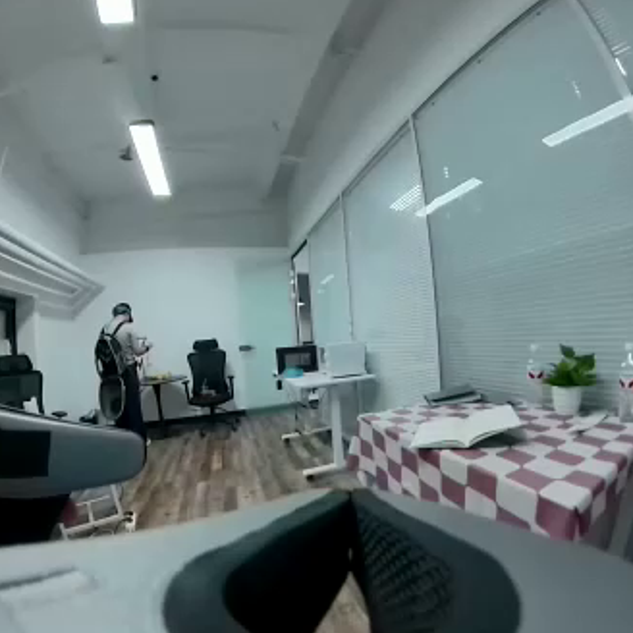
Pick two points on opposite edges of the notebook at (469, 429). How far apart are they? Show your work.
Real span ≈ 29.2 cm
Edges: (411, 441), (519, 420)
Span in pixels = sqrt((519 - 411)^2 + (441 - 420)^2) = 110 px
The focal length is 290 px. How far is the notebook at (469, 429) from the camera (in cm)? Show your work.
Depth = focal length * real span / span in pixels = 290 * 29.2 / 110 = 77.0 cm
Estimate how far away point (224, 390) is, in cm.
364.8
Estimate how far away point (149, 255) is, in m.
3.545
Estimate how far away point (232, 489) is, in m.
2.001
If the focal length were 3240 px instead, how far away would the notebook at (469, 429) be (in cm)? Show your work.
Depth = focal length * real span / span in pixels = 3240 * 29.2 / 110 = 860.1 cm
